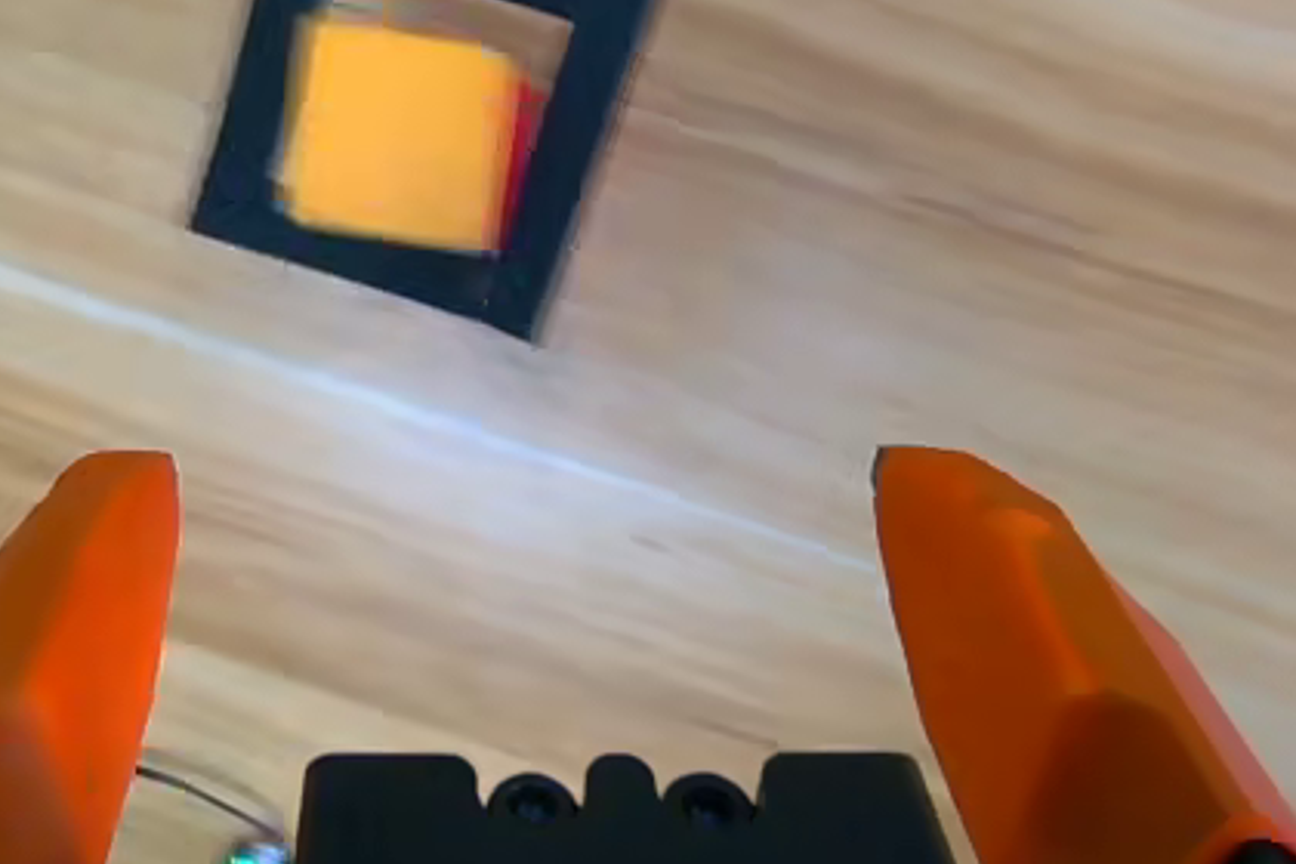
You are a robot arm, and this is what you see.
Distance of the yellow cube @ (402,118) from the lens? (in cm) Around 24.1 centimeters
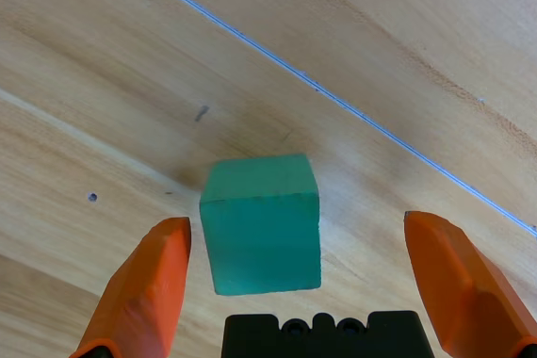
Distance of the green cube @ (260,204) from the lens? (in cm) Around 12.4 centimeters
